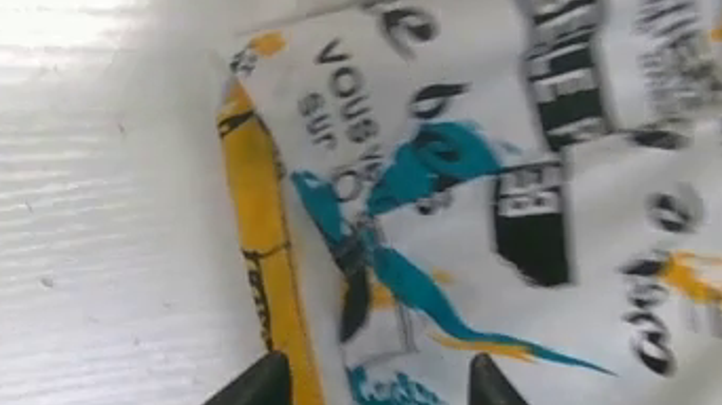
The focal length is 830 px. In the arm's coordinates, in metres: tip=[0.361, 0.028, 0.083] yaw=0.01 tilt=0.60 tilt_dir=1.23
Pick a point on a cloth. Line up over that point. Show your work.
Cloth: at (549, 76)
Going straight down, the gripper lands at: (325, 261)
Offset right in the image ≈ 0.054 m
Offset up in the image ≈ 0.045 m
Image right, in the arm's axes = (cos(yaw), sin(yaw)) = (cos(0.01), sin(0.01)) = (1.000, 0.010)
Image up, in the arm's axes = (-sin(yaw), cos(yaw)) = (-0.010, 1.000)
Move = offset right × image right + offset up × image up = 0.054 × (1.000, 0.010) + 0.045 × (-0.010, 1.000) = (0.054, 0.046) m
New position = tip + move = (0.361, 0.028) + (0.054, 0.046) = (0.415, 0.074) m
Length of the move = √(0.054² + 0.046²) = 0.071 m
Lined up before the move (within 0.02 m)? 0.071 ≥ 0.02, so no
